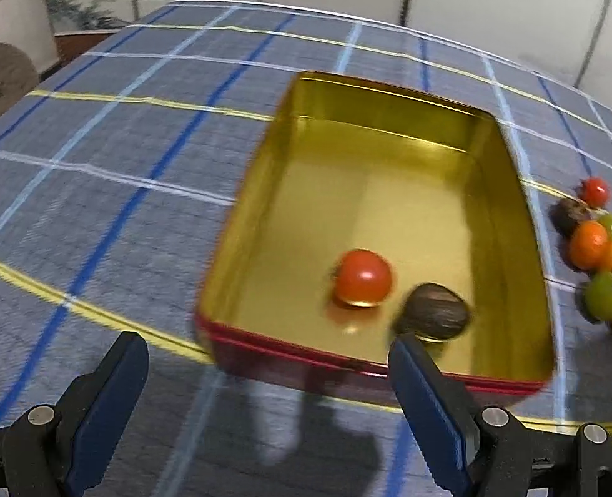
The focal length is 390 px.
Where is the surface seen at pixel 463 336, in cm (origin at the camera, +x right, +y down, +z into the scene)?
(9.5, 5.3, 21.3)

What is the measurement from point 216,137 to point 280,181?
0.078 metres

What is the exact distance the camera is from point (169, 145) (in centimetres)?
29.7

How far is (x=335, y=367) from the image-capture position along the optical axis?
0.495ft

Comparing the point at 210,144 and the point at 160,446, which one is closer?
the point at 160,446

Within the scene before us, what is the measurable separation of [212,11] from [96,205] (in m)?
0.447

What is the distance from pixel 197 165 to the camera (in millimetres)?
283

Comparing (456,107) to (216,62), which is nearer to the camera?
(456,107)

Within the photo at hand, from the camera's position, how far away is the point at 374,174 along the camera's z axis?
29.2cm

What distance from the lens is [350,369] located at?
0.495 ft

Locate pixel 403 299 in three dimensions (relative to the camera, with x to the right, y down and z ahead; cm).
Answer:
(5.9, 3.1, 22.6)

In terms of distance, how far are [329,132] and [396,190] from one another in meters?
0.083

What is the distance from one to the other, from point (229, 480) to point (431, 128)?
30.2cm

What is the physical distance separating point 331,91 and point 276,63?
14.2 cm

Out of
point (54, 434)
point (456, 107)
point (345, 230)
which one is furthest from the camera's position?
point (456, 107)

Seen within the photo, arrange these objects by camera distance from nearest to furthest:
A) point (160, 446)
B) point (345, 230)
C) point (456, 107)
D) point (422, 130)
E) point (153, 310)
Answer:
point (160, 446) < point (153, 310) < point (345, 230) < point (456, 107) < point (422, 130)

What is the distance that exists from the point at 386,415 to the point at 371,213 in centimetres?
13.8

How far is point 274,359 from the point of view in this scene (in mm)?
156

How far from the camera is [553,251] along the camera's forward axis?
0.263 meters

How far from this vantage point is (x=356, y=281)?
0.660 feet

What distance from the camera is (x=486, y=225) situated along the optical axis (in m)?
0.272

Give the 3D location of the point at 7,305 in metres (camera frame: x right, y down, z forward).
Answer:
(-0.190, 0.039, 0.190)
